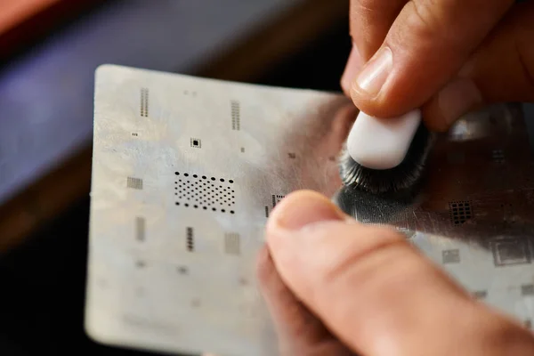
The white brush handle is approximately 1.8 cm in width.
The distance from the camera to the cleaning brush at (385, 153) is 25.7 cm.
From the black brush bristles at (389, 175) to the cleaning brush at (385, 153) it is 0.8 cm.
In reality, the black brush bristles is 2.2 cm wide.
